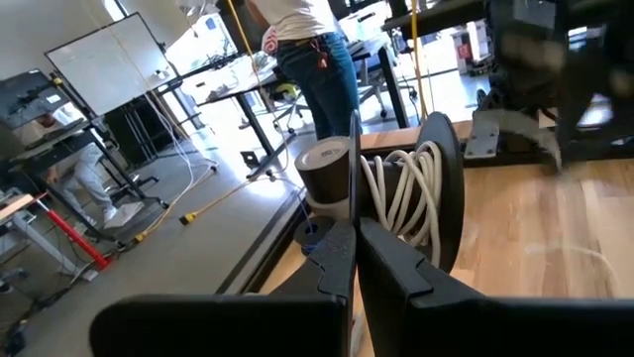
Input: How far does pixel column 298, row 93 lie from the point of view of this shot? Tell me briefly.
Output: It's 355cm away.
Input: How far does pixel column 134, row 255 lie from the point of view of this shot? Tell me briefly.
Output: It's 265cm away.
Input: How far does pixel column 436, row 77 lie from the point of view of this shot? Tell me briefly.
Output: It's 317cm away.
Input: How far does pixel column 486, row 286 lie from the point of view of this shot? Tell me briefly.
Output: It's 39cm away.
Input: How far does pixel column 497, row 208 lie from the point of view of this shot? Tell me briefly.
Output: It's 48cm away.
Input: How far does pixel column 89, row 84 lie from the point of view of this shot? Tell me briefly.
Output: It's 350cm away.
